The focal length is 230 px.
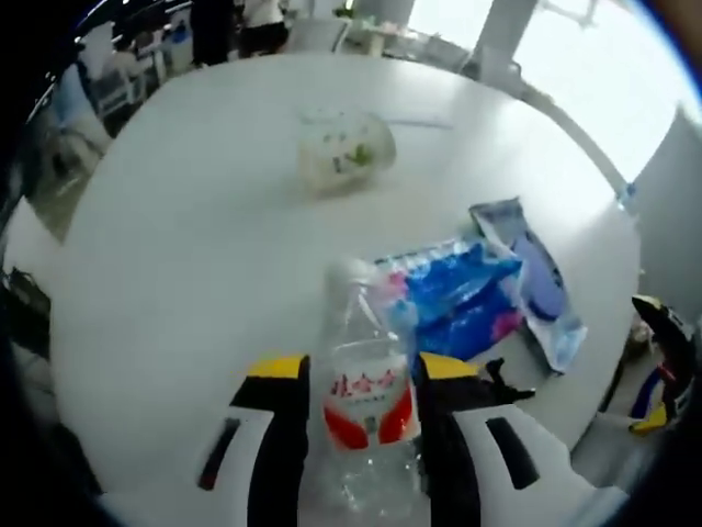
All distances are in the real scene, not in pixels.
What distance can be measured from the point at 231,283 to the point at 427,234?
18.4 centimetres

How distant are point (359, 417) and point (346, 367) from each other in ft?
0.09

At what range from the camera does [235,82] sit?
37.5 centimetres

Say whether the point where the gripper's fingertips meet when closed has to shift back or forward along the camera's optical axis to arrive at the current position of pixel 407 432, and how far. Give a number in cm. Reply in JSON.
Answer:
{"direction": "back", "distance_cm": 3.3}

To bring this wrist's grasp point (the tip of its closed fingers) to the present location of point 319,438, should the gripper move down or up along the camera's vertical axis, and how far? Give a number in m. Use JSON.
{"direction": "down", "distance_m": 0.072}

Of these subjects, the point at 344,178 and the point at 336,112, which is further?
the point at 336,112

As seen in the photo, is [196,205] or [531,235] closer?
[196,205]

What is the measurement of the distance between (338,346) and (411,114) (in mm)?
418

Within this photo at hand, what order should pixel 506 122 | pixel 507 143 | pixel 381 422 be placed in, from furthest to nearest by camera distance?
pixel 506 122 → pixel 507 143 → pixel 381 422

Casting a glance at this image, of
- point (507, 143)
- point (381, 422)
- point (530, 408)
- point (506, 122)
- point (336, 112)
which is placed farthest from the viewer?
point (506, 122)

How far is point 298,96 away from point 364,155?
0.917 feet

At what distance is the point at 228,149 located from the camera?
0.799 ft

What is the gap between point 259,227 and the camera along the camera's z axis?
19.5 centimetres

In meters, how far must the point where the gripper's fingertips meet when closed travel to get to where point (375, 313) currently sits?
0.02

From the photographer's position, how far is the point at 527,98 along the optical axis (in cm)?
147.3

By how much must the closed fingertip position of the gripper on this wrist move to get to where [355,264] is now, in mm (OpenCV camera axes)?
(0, -46, 27)

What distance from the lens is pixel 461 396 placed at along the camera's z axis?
0.06 m

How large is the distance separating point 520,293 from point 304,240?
0.680ft

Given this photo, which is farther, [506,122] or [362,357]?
[506,122]

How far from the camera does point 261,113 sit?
11.76 inches

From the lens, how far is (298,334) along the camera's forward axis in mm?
157

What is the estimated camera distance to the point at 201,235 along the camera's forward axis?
180mm

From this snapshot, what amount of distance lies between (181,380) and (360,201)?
0.23 metres

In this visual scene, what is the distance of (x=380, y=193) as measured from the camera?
241 millimetres

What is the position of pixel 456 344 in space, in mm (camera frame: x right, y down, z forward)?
(75, 67, 161)

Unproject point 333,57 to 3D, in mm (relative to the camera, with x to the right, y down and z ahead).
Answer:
(-89, -675, 568)

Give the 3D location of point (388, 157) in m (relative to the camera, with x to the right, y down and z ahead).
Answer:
(0.028, -0.098, 0.214)
